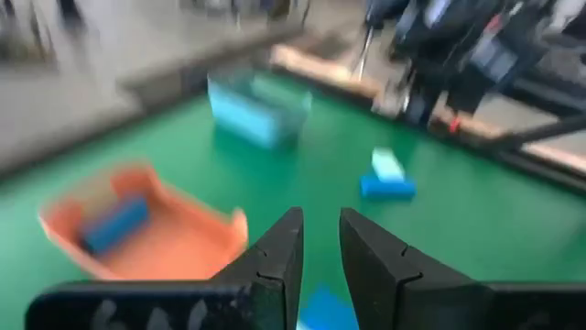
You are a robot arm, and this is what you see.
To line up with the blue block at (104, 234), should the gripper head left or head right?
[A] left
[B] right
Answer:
A
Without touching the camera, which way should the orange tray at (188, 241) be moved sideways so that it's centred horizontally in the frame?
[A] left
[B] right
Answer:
B
